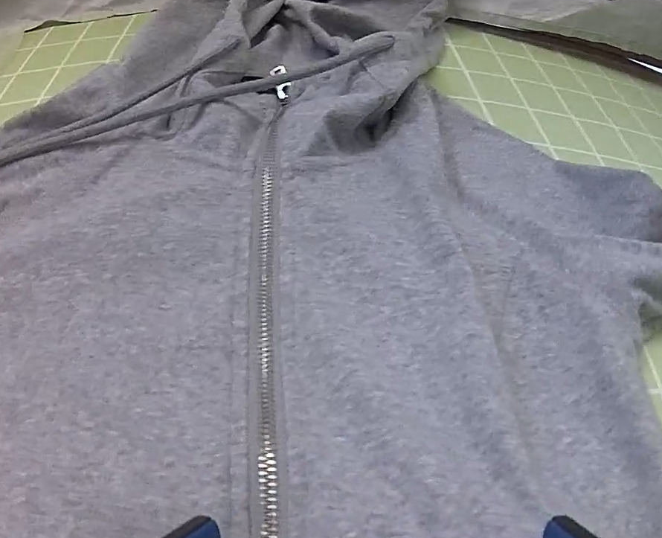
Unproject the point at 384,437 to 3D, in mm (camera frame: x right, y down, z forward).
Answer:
(18, 57, 180)

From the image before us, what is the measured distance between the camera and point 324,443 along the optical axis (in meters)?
0.18

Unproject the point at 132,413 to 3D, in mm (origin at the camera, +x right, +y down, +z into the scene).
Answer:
(-70, 47, 180)

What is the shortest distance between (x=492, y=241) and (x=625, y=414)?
0.10 m

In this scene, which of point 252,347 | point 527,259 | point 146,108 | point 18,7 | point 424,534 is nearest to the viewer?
point 424,534

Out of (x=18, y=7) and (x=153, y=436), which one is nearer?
(x=153, y=436)

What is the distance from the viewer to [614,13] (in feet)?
1.38

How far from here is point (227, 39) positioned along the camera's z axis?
328 mm

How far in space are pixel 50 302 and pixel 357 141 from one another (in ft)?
0.56

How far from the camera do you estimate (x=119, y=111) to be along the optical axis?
0.29 meters

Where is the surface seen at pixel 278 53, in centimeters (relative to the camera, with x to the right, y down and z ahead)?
(-3.8, -14.9, 36.0)

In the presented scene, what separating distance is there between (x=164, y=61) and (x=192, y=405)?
238 millimetres

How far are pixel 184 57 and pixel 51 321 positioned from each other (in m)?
0.20

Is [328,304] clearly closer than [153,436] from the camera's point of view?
No

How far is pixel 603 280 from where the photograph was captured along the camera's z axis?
0.741ft

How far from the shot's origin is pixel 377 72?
0.30 m

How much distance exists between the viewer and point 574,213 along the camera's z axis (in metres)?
0.28

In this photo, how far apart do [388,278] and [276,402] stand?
72 millimetres

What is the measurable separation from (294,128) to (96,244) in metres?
0.12

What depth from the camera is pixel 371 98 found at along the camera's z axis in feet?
0.94

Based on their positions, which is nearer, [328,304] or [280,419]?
[280,419]

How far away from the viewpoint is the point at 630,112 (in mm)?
406

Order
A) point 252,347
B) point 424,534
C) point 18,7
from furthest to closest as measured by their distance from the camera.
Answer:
point 18,7 > point 252,347 > point 424,534
